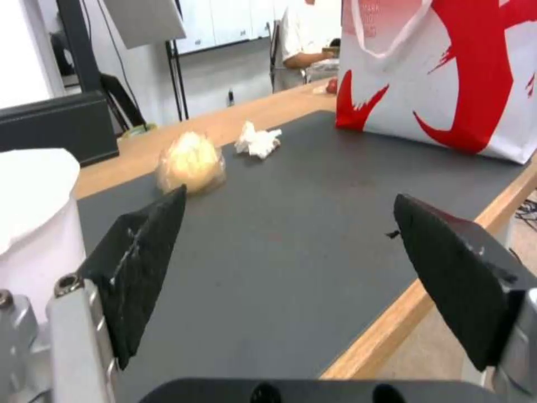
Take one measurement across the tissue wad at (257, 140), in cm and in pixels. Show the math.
Actual size ~ 6.5 cm
Edge pixels: (239, 136), (277, 146)
Size in the image = sqrt((277 - 239)**2 + (146 - 136)**2) = 39 px
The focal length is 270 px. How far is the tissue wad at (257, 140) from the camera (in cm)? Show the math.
Depth = focal length * actual size / size in the image = 270 * 6.5 / 39 = 45.0 cm
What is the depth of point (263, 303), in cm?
22.0
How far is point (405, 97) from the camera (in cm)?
39.1
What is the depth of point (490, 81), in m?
0.32
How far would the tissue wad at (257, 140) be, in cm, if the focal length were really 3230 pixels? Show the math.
Depth = focal length * actual size / size in the image = 3230 * 6.5 / 39 = 538.3 cm
